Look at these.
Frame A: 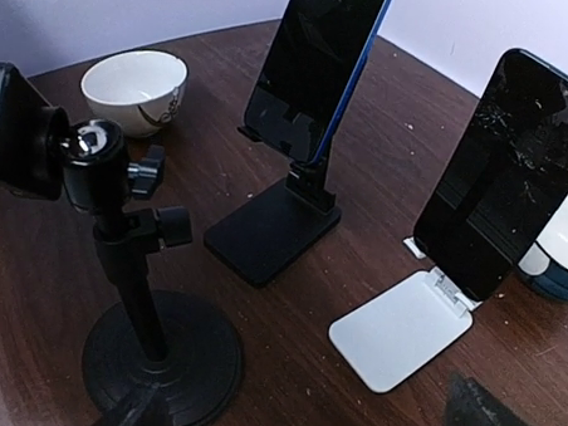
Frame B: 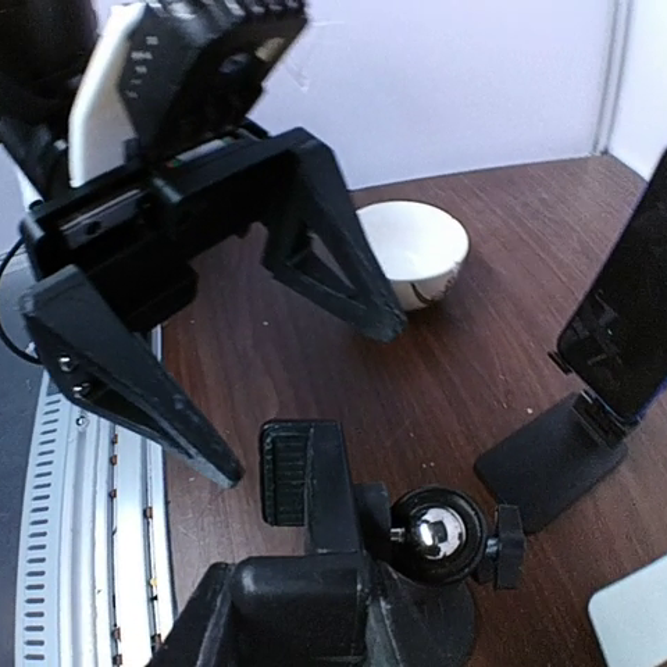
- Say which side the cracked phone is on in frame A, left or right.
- Right.
